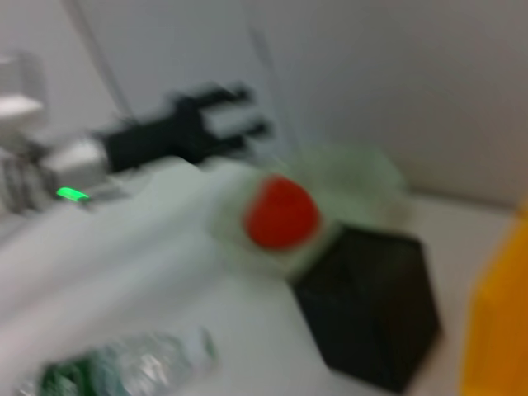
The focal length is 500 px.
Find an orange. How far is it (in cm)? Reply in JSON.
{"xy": [280, 211], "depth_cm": 53.5}
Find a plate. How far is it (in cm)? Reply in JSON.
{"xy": [363, 176], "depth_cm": 59.6}
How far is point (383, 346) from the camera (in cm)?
35.0
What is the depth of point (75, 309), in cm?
62.8
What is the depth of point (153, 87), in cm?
84.4
